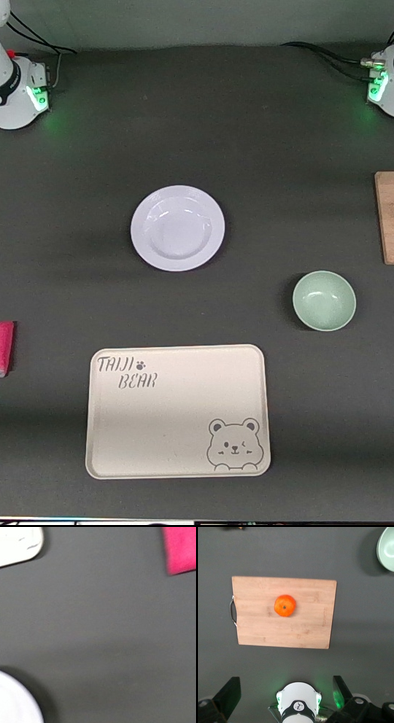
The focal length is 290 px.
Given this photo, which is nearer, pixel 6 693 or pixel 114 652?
pixel 114 652

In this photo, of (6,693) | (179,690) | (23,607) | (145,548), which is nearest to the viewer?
(145,548)

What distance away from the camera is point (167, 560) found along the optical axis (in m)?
0.443

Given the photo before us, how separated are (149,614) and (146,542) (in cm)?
10.8

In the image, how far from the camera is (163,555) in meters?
0.444

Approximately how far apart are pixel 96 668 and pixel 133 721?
12.0 centimetres

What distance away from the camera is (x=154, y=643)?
476 millimetres

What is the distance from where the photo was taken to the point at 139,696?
0.504 metres

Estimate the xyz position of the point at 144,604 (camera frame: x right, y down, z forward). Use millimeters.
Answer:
(73, -32, 467)

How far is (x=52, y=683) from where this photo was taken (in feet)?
1.803

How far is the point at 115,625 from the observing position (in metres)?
0.488

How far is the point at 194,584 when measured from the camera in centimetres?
44.1

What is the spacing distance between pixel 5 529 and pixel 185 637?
34.5 cm

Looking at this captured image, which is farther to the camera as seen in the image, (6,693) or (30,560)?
(6,693)

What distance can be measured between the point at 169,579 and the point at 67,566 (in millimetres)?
165

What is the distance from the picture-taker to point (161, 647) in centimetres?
47.4

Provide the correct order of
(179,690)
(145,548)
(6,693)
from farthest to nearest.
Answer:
(6,693), (179,690), (145,548)

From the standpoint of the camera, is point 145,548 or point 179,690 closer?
point 145,548

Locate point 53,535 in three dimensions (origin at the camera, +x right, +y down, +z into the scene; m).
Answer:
(-0.072, -0.142, 0.485)

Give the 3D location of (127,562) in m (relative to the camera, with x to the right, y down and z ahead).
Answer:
(0.046, -0.096, 0.461)

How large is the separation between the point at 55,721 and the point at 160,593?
12.65 inches

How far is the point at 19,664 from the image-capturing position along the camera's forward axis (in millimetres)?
561

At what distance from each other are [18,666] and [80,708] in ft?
0.478
